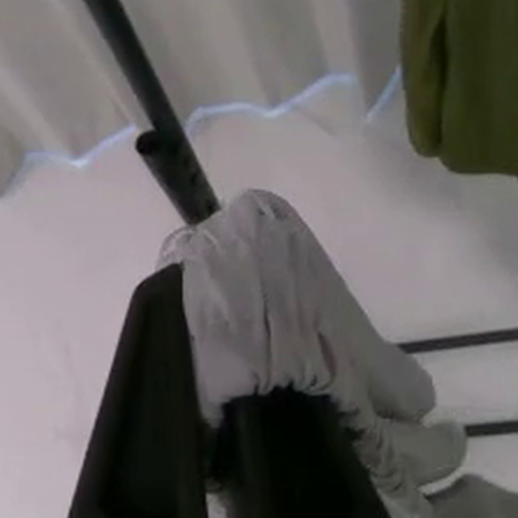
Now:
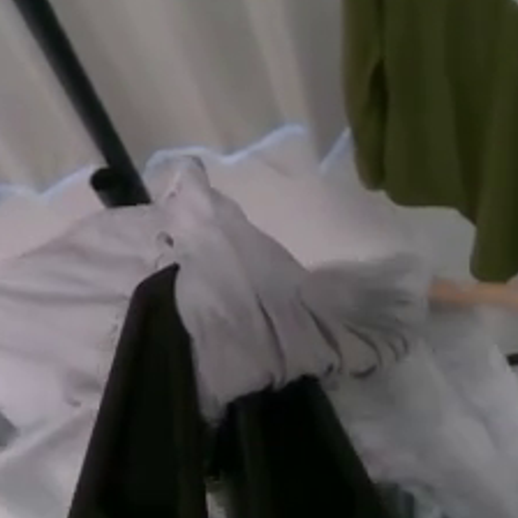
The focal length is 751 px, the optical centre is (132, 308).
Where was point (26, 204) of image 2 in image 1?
[61, 171]
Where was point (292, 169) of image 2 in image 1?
[337, 125]
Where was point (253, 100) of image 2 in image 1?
[299, 54]
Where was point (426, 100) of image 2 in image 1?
[497, 57]
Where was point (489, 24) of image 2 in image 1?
out of view
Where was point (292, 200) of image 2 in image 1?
[338, 159]
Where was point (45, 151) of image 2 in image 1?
[80, 117]
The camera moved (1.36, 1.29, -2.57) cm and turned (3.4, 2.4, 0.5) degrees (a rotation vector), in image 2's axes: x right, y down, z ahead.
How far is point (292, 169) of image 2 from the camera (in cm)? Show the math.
In image 1: (337, 125)
Lens distortion: small
With the camera's turn undone = (337, 125) rotated by (-3.4, -2.4, -0.5) degrees = (300, 172)
Disparity in x = 300 − 292 = 8 px, too small to triangulate
Depth ≈ 149.0 cm
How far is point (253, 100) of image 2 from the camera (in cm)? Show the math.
In image 1: (299, 54)
Lens distortion: small
With the camera's turn undone = (299, 54) rotated by (-3.4, -2.4, -0.5) degrees = (262, 103)
Disparity in x = 262 − 253 = 9 px, too small to triangulate
Depth ≈ 145.4 cm
